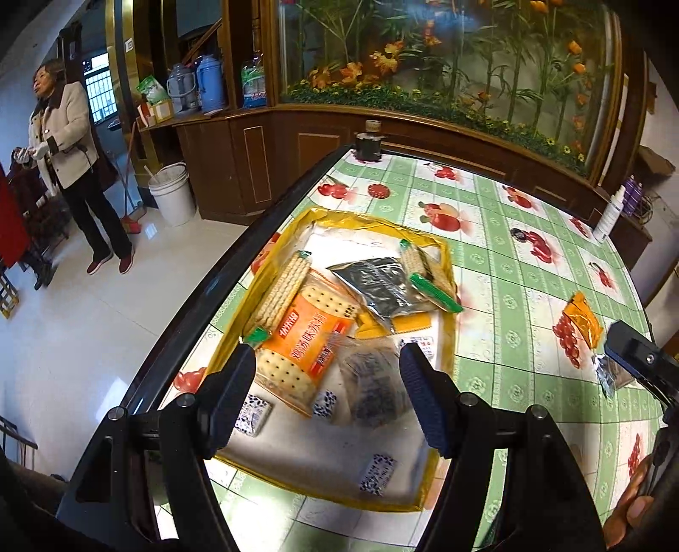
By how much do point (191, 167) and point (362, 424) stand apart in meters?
1.681

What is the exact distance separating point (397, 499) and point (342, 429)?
7.8 centimetres

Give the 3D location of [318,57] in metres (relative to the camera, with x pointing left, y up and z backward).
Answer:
(0.044, 1.095, -0.949)

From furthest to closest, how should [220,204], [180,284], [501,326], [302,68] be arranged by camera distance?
[220,204], [180,284], [302,68], [501,326]

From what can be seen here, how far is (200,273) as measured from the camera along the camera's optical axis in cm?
133.0

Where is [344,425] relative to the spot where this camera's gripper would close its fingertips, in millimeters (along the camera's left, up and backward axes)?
(-15, -86, -62)

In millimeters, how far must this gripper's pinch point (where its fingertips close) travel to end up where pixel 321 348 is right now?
81

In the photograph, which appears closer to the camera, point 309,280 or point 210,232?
point 309,280

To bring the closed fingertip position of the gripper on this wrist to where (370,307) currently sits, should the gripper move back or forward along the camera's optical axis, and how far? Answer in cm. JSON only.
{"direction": "forward", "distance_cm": 9.6}

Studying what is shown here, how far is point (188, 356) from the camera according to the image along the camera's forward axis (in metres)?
0.225

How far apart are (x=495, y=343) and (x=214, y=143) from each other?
4.911ft

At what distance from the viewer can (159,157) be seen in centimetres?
148.1

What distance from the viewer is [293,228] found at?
0.963 feet

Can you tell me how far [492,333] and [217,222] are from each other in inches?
68.44

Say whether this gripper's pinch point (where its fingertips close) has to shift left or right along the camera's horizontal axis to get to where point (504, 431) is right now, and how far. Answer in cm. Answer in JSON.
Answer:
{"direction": "right", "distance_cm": 5.7}

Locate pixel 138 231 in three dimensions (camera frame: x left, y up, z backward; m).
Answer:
(1.449, 0.365, -1.618)

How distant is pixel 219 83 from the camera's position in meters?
1.062

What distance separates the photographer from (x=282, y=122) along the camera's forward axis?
118.0 cm

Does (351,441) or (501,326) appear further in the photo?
(501,326)

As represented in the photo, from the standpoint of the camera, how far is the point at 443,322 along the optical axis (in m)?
0.244

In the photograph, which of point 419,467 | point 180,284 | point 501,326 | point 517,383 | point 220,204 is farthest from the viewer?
point 220,204

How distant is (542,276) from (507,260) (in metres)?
0.072

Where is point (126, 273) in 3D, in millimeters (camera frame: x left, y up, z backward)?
(1300, 37, -1333)

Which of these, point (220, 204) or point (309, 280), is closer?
point (309, 280)

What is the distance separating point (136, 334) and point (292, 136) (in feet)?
4.301

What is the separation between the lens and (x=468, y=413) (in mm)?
64

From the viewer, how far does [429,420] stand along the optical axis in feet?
0.244
